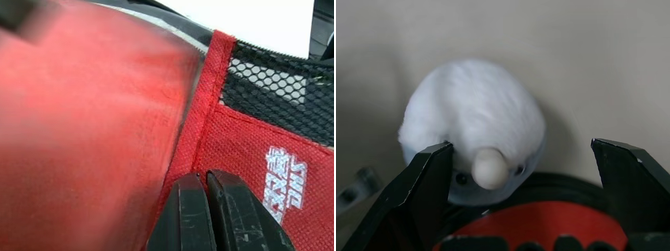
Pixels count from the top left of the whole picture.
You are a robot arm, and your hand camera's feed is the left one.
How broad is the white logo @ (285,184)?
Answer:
0.015 metres
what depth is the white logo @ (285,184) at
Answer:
0.113 metres
